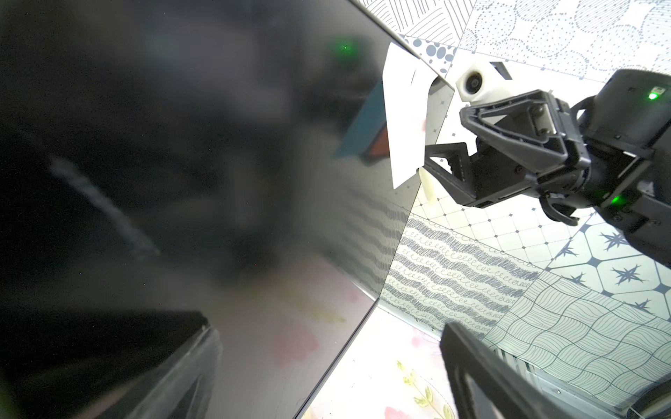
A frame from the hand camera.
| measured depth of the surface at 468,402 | 8.1cm |
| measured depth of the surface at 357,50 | 10.0cm |
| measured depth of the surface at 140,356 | 7.1cm |
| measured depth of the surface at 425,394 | 49.8cm |
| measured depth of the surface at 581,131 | 20.2cm |
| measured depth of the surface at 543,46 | 40.2cm |
